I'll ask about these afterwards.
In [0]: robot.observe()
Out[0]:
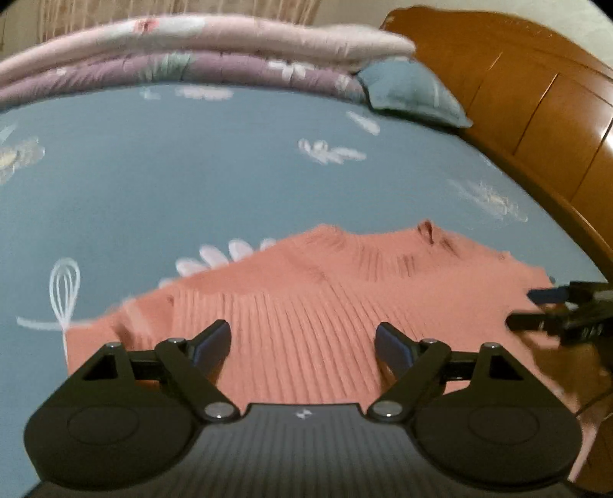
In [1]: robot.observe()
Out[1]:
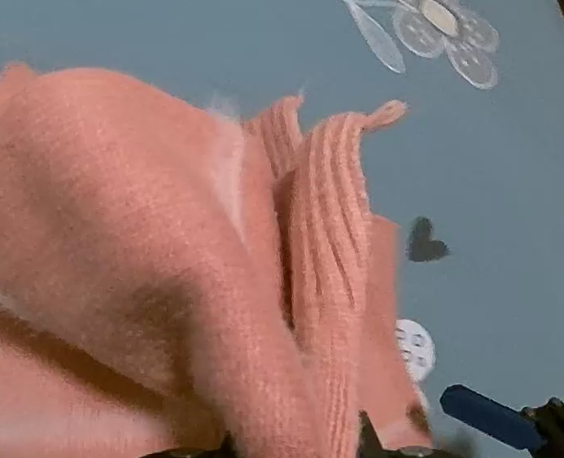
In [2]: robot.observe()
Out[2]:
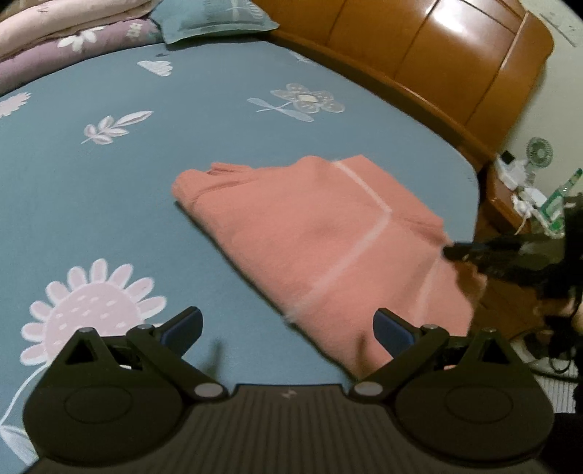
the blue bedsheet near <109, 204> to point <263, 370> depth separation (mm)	46
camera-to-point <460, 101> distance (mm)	586
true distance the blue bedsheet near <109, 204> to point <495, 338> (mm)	327
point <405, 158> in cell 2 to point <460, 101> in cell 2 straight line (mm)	365
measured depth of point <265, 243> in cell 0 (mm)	244
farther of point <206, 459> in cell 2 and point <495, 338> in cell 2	point <495, 338> in cell 2
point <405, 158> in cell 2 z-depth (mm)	498
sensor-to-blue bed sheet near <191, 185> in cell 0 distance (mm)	281
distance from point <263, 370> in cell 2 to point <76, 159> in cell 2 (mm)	343
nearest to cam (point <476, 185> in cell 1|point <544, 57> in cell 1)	point <476, 185> in cell 1
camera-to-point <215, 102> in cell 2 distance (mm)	424
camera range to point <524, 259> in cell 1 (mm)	510
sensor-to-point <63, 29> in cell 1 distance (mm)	321
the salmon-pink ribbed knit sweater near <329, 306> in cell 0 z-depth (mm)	179
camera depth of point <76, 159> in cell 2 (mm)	263
